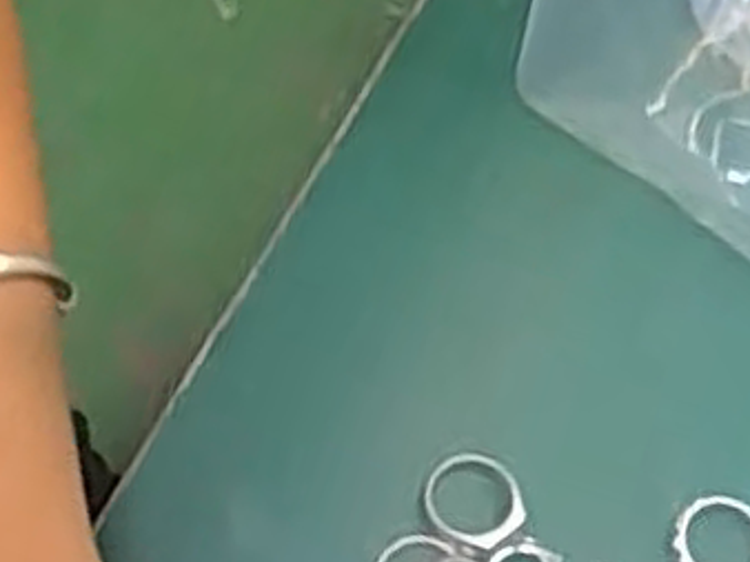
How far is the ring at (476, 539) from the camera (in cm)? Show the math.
Opposite edges: (419, 501), (524, 501)
True size ≈ 2.7 cm
Size in the image = 524 − 419 = 105 px
Focal length ≈ 1480 px
Depth = focal length × true size ÷ size in the image = 1480 × 2.7 ÷ 105 = 38.1 cm
